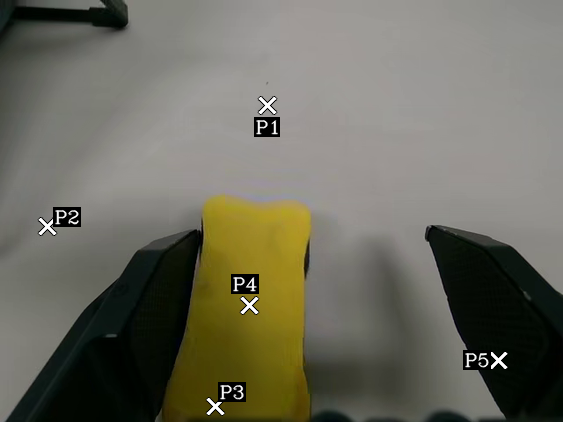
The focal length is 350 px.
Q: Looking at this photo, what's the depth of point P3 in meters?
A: 0.079 meters
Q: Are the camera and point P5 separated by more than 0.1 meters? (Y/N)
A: N
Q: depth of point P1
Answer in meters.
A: 0.154 meters
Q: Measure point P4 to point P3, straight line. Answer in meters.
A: 0.024 meters
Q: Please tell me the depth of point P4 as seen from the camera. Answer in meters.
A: 0.091 meters
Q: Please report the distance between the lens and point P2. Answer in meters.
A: 0.117 meters
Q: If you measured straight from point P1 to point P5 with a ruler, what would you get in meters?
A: 0.124 meters
